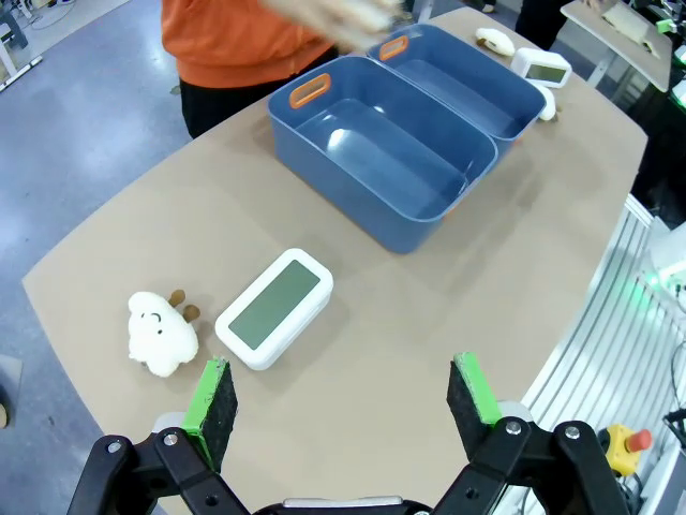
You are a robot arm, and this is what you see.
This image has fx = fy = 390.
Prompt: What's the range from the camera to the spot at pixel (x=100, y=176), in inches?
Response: 61.9 inches

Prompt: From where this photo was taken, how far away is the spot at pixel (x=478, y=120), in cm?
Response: 62.9 centimetres

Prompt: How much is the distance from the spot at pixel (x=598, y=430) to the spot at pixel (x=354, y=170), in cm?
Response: 63.7 centimetres

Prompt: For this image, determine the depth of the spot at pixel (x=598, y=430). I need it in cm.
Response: 56.2 centimetres

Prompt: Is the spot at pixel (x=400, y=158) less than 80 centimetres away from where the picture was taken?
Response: yes

